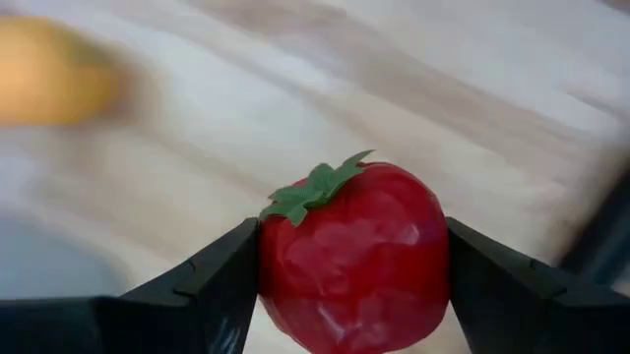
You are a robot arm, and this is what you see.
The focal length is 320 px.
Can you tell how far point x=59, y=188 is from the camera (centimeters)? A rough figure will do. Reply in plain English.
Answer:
It's about 22 cm away.
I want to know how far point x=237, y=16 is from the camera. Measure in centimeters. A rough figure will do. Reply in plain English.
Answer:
The depth is 18 cm.
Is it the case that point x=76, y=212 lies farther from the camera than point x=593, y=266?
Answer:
yes
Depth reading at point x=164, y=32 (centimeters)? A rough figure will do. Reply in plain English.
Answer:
Point x=164, y=32 sits about 19 cm away.
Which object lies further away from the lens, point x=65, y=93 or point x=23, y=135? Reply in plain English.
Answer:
Point x=23, y=135, it's more distant.
